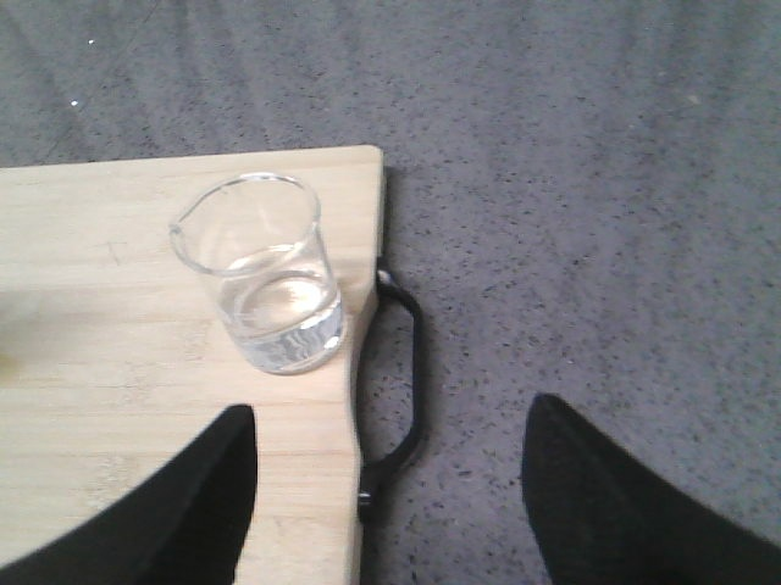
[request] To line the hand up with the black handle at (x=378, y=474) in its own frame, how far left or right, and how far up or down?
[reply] 0.5 centimetres to the left, then 5.8 centimetres down
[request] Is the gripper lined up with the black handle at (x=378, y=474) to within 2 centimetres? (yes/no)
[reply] No
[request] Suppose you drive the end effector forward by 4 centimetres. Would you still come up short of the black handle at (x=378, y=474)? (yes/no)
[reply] Yes
